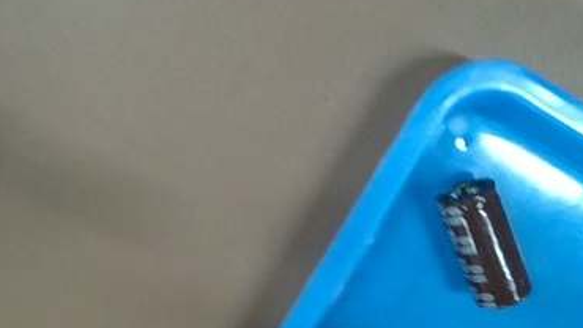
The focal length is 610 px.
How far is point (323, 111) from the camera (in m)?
0.310
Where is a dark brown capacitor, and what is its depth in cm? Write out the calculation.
Location: (471, 207)
Edge pixels: (462, 184), (508, 306)
Span in the image = √((508 - 462)² + (306 - 184)²) = 130 px
True span ≈ 6.5 cm
Distance from the camera = focal length × true span / span in the image = 610 × 6.5 / 130 = 30.5 cm
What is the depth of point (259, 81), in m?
0.307
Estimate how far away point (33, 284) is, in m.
0.338
